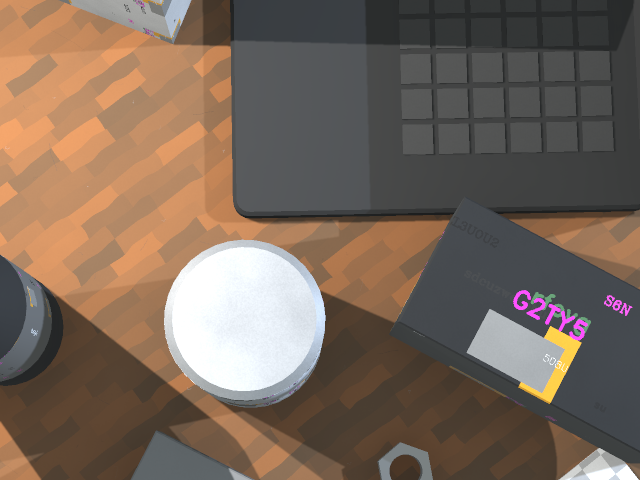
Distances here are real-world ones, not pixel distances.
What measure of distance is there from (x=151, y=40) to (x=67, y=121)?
6.3 cm

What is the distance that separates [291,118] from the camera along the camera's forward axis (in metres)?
0.84

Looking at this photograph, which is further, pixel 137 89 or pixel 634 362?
pixel 137 89

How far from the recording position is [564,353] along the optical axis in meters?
0.76

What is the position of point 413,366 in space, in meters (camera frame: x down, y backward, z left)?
(0.066, -0.840, -0.049)

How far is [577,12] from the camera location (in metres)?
0.85

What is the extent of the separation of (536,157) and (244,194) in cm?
15.5

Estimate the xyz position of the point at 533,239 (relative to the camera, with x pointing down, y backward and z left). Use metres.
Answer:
(0.000, -0.772, -0.103)

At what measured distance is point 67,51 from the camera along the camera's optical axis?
0.86 m

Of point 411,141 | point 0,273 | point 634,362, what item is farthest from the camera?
point 411,141

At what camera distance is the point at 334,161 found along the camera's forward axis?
84.2 cm

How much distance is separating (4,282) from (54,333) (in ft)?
0.39

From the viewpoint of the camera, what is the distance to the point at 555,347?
0.77 m

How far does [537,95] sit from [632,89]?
0.05 m

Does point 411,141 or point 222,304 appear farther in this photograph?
point 411,141

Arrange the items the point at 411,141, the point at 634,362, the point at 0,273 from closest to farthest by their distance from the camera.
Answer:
the point at 0,273 → the point at 634,362 → the point at 411,141

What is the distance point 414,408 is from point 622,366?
123 mm

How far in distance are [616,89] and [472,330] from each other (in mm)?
171

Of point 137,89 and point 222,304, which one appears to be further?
point 137,89

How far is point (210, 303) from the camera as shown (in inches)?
28.85

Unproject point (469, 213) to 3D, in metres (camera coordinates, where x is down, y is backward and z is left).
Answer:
(-0.013, -0.773, -0.072)

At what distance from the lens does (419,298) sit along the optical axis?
0.77 m

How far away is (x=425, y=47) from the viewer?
850mm
